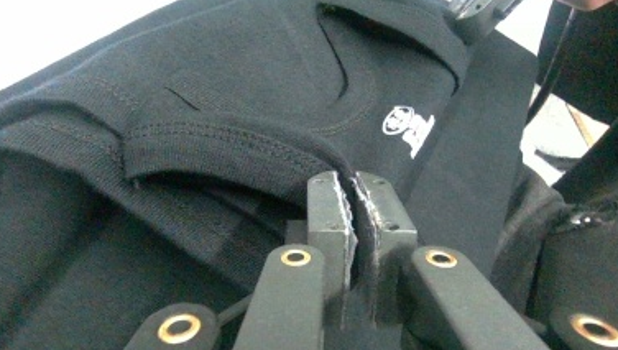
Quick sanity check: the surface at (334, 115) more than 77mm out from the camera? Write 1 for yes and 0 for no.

1

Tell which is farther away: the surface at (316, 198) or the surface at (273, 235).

the surface at (273, 235)

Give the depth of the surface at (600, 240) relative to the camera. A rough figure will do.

approx. 251mm

